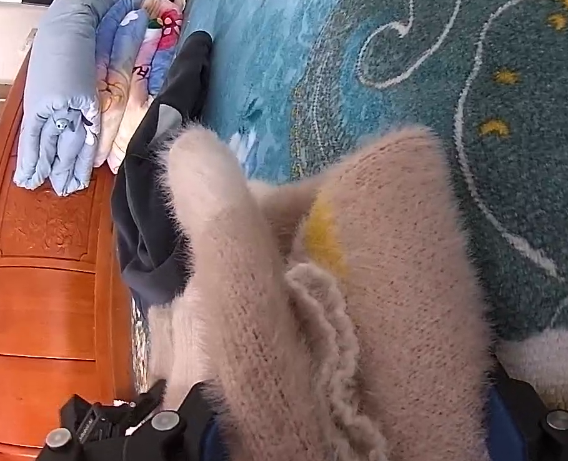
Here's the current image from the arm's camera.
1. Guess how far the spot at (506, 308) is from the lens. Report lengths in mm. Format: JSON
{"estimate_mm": 99}
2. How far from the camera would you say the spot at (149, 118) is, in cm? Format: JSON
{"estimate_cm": 40.1}
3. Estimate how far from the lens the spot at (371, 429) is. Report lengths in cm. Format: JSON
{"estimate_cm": 8.5}
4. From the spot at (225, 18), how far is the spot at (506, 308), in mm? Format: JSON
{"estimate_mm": 553}
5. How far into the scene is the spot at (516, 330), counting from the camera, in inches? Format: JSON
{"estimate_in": 3.7}
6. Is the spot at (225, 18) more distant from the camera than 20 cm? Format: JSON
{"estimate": true}
